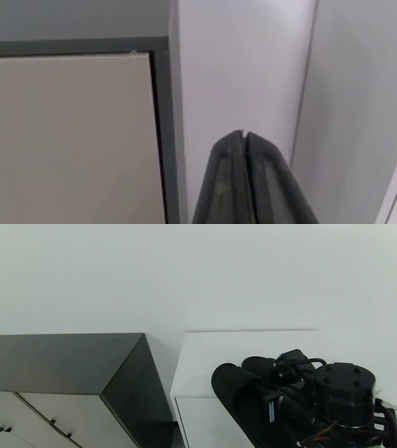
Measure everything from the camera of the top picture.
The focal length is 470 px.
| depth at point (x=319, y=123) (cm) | 57.1 |
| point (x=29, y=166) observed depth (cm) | 35.0 |
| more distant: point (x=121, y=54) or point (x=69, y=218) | point (x=69, y=218) |
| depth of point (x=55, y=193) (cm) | 36.7 |
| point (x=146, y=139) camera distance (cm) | 33.9 |
